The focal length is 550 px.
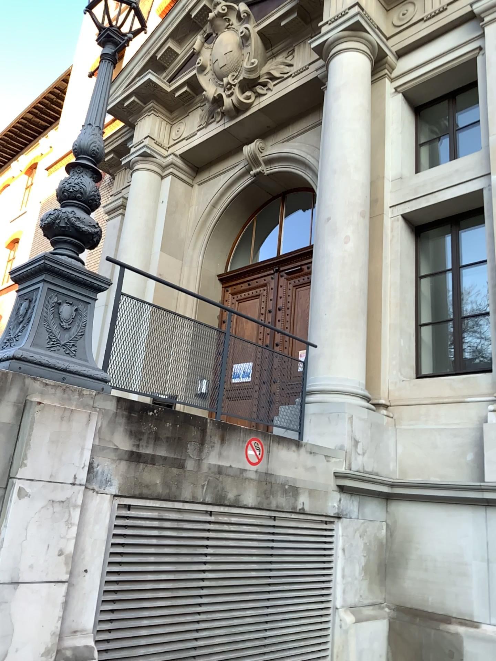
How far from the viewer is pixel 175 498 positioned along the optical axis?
11.3 feet

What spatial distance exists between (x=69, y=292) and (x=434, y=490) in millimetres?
3485

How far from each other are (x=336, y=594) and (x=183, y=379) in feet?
7.06

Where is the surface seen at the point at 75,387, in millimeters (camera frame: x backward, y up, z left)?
(-3020, -351, 947)

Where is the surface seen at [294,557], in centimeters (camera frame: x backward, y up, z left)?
(-417, -178, -36)

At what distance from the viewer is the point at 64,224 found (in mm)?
3537

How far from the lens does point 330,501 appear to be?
4559 mm

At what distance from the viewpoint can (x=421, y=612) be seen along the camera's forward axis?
4598 mm

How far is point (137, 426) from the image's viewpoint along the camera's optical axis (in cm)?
326

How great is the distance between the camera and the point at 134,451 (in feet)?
10.6

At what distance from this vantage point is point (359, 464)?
4988 mm

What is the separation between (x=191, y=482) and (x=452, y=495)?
2461 millimetres

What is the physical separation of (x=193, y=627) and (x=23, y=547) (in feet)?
4.47

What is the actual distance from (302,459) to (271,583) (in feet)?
3.04

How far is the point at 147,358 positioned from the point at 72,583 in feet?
5.10

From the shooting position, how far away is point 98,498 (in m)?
3.03

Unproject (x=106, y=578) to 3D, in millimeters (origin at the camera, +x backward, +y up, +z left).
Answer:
(-2992, -1390, 769)

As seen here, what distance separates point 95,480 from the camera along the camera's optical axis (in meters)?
3.02
